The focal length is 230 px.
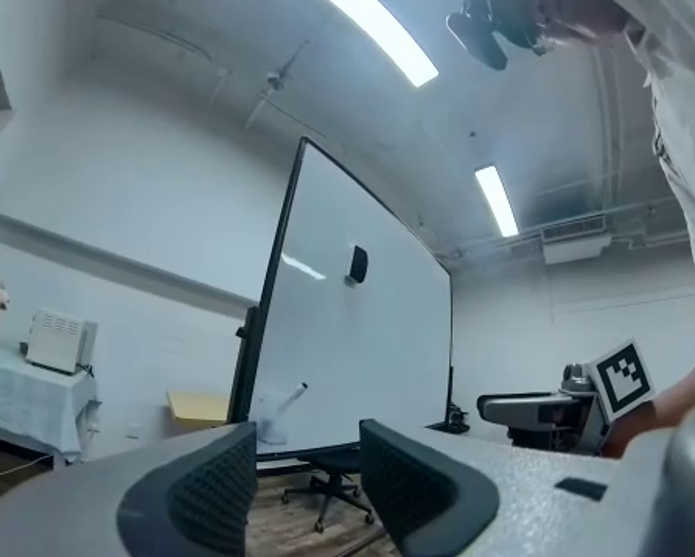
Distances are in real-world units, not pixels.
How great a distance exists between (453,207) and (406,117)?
152.3cm

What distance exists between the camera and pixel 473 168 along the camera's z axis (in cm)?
263.6

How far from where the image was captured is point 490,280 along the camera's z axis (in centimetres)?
395.1

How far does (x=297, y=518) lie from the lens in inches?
41.58

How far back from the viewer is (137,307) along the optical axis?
3.938ft

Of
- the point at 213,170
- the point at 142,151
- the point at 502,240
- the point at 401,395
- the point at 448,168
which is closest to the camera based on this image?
the point at 401,395

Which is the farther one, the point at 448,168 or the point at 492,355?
the point at 492,355

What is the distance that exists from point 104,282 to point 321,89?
7.726 ft

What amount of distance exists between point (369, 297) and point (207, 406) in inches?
43.56

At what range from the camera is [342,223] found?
74.9 cm

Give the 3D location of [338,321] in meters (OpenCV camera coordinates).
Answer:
(-0.025, 0.119, 0.650)

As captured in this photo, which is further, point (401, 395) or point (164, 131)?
point (164, 131)

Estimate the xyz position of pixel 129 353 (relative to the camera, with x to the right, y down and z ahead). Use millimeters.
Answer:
(-1417, 465, 1098)

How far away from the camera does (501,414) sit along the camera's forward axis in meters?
0.212

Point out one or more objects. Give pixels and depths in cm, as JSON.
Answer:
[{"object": "office chair", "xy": [338, 497], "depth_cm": 129.2}, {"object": "whiteboard", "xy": [355, 350], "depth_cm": 68.5}]

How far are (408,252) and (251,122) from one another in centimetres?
194.1

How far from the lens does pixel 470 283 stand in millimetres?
4174

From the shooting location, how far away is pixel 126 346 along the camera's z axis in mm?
1092
